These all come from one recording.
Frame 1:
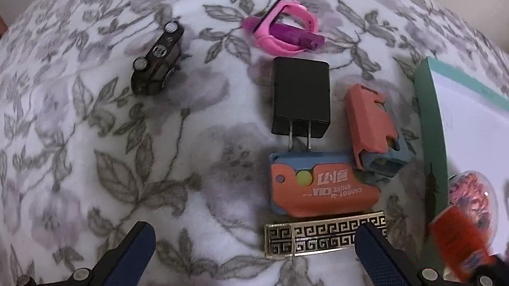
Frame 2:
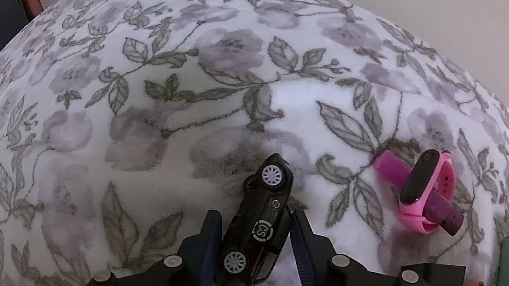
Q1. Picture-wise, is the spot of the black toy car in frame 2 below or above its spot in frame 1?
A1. below

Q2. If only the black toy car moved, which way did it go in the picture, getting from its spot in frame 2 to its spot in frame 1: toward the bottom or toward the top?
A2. toward the top

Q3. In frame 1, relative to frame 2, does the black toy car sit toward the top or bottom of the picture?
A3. top

